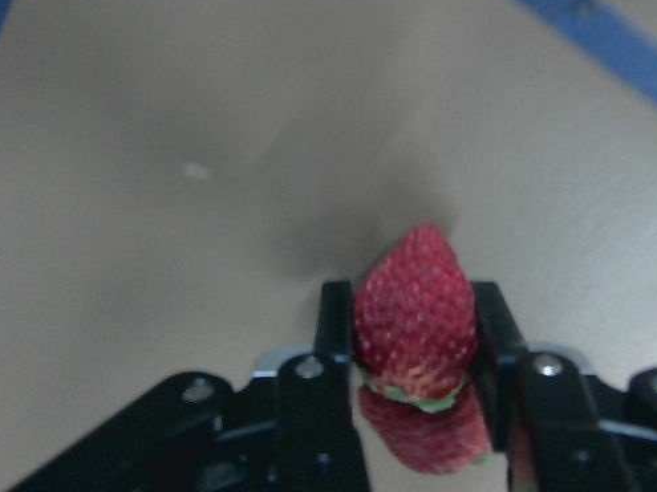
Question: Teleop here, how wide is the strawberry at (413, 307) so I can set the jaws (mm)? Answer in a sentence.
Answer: Width-wise, the strawberry at (413, 307) comes in at 26 millimetres.

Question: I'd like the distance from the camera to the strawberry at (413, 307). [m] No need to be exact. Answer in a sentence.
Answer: The camera sees the strawberry at (413, 307) at a depth of 0.13 metres.

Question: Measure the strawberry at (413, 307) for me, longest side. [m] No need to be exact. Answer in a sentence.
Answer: The length of the strawberry at (413, 307) is about 0.04 metres.

